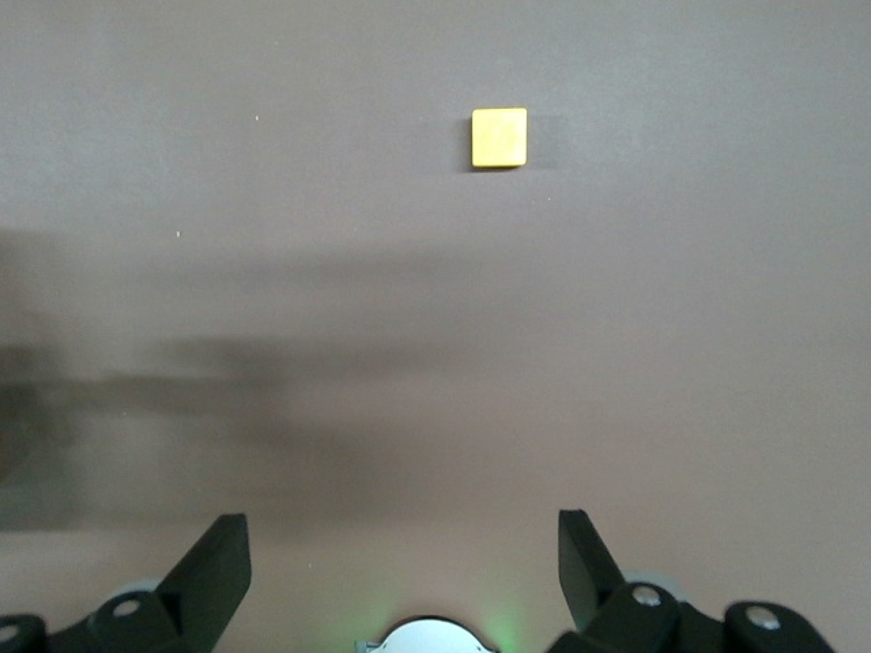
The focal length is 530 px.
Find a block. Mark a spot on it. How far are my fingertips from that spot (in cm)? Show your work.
Where the fingertips would meet: at (404, 520), depth: about 16.4 cm
Block: at (497, 128), depth: about 48.2 cm
Ahead = object depth - fingertip depth = 48.2 - 16.4 = 31.8 cm
Right of the fingertips: about 6.4 cm
Down from the fingertips: about -24.3 cm
Distance = sqrt(ahead^2 + right^2 + down^2) = sqrt(31.8^2 + 6.4^2 + (-24.3)^2) = 40.5 cm
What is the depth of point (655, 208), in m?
0.54
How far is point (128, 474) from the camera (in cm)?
66.4
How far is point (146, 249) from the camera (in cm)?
58.5
